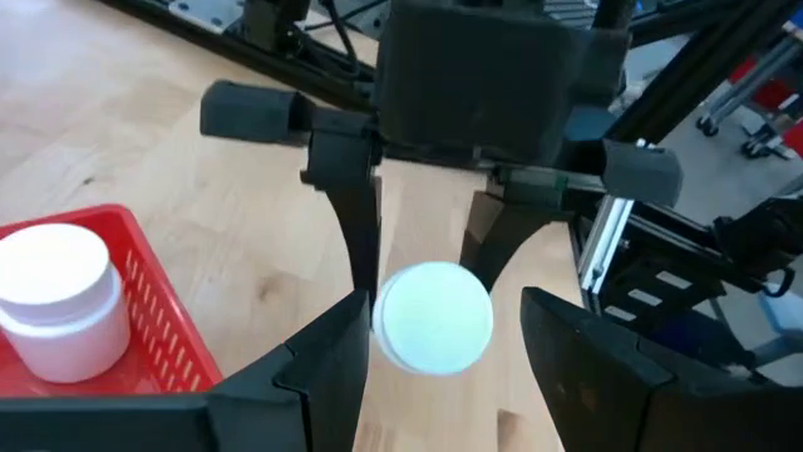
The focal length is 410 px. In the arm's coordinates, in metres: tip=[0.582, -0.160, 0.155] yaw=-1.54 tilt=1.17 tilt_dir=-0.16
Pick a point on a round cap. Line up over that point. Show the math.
Round cap: at (433, 312)
Spot straight below the gripper: (406, 341)
Error right in the image ~ 0.006 m
Error up in the image ~ 0.009 m
Image right, in the arm's axes = (cos(yaw), sin(yaw)) = (cos(-1.54), sin(-1.54)) = (0.031, -1.000)
Image up, in the arm's axes = (-sin(yaw), cos(yaw)) = (1.000, 0.031)
Move = error right * image right + error up * image up = 0.006 * (0.031, -1.000) + 0.009 * (1.000, 0.031) = (0.009, -0.006) m
Goal = tip + move = (0.582, -0.160) + (0.009, -0.006) = (0.591, -0.166) m
Distance to move = sqrt(0.009**2 + (-0.006)**2) = 0.011 m
Lined up before the move (within 0.02 m)? 0.011 < 0.02, so yes
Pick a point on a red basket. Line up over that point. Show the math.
Red basket: at (166, 364)
Spot straight below the gripper: (406, 341)
Error right in the image ~ -0.076 m
Error up in the image ~ 0.025 m (as if seen from straight overhead; perspective puts the point's pixel below the landing spot)
Image right, in the arm's axes = (cos(yaw), sin(yaw)) = (cos(-1.54), sin(-1.54)) = (0.031, -1.000)
Image up, in the arm's axes = (-sin(yaw), cos(yaw)) = (1.000, 0.031)
Move = error right * image right + error up * image up = -0.076 * (0.031, -1.000) + 0.025 * (1.000, 0.031) = (0.023, 0.077) m
Goal = tip + move = (0.582, -0.160) + (0.023, 0.077) = (0.605, -0.083) m
Distance to move = sqrt(0.023**2 + 0.077**2) = 0.080 m
Lined up before the move (within 0.02 m)? 0.080 >= 0.02, so no
